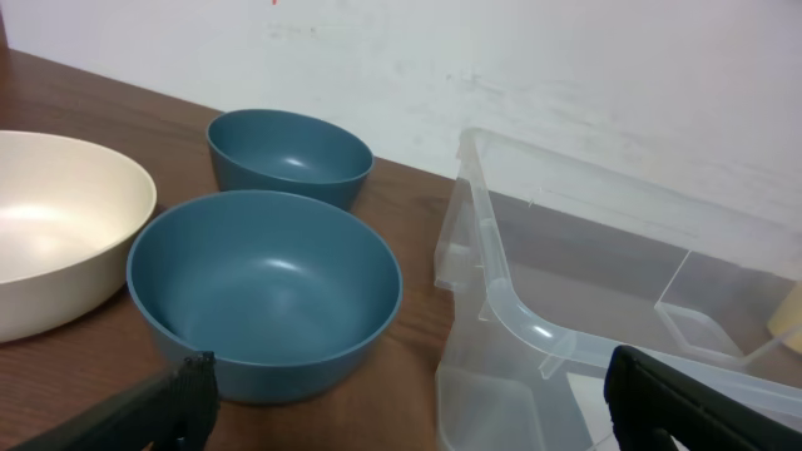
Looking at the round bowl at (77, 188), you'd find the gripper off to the right in this shot.
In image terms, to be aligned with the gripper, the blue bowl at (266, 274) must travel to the right.
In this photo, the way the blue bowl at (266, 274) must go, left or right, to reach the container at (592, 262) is right.
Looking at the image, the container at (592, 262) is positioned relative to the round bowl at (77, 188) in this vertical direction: down.
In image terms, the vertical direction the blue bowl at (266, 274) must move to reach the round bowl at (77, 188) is up.
